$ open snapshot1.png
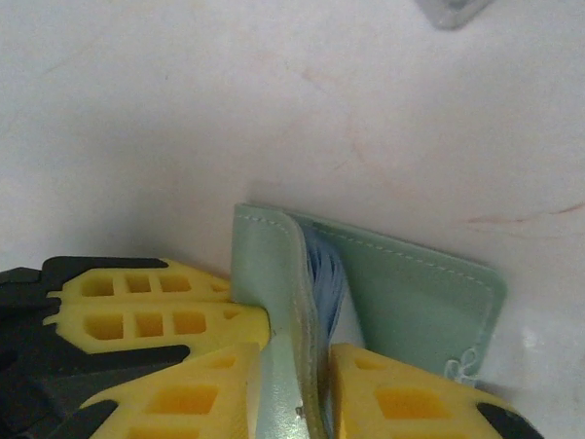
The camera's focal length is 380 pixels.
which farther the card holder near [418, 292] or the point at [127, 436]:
The card holder near [418, 292].
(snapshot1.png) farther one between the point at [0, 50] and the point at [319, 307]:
The point at [0, 50].
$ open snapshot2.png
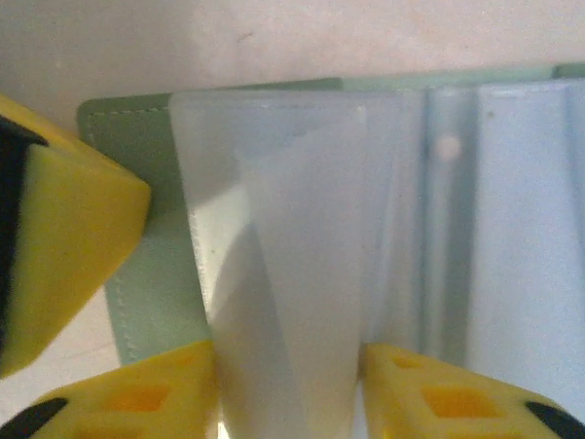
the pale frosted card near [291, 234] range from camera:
75 mm.
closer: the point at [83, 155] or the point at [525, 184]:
The point at [83, 155].
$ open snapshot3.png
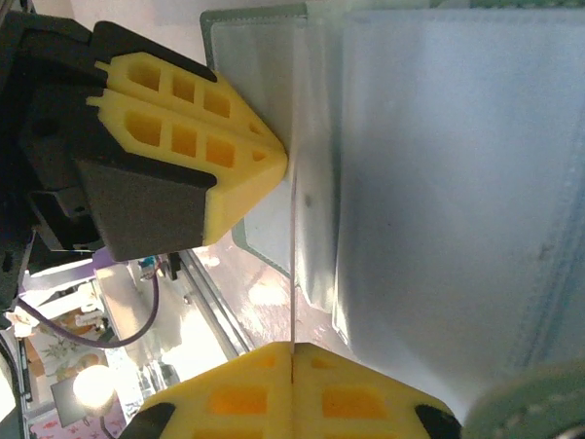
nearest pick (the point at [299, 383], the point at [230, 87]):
The point at [299, 383].
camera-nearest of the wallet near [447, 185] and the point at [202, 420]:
The point at [202, 420].
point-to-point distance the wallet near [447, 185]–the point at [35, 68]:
109 mm.
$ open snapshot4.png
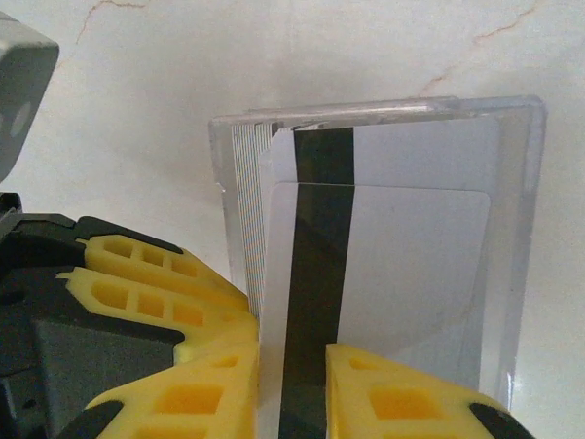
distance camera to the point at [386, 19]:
142 mm.
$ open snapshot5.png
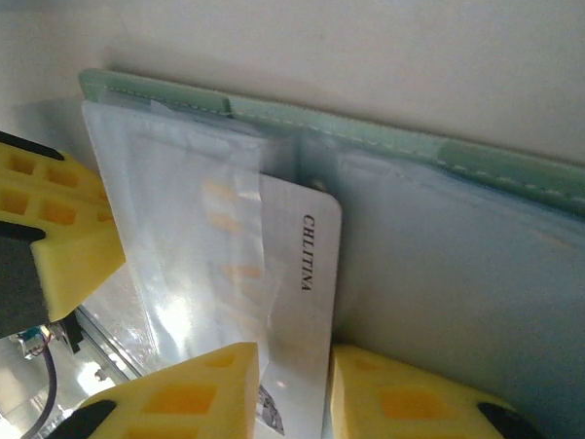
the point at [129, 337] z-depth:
216 mm.
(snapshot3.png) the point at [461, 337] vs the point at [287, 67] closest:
The point at [461, 337].
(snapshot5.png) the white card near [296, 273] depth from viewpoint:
82 mm.
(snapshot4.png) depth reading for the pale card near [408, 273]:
83 mm.
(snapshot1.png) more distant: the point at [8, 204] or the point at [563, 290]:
The point at [8, 204].
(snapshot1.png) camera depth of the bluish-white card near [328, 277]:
117 mm.
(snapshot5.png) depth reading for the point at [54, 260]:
108 mm.
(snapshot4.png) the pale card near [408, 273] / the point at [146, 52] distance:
184 mm.
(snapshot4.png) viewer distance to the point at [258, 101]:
176 mm.
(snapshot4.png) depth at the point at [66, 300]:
99 mm.
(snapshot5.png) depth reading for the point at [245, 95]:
81 mm.
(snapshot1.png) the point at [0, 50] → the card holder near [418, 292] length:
194 mm.
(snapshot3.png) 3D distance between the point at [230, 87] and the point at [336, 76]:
49 mm.
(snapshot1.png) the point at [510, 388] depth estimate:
114 mm.
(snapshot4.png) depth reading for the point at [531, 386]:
151 mm.
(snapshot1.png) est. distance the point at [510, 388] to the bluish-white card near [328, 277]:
64 mm.
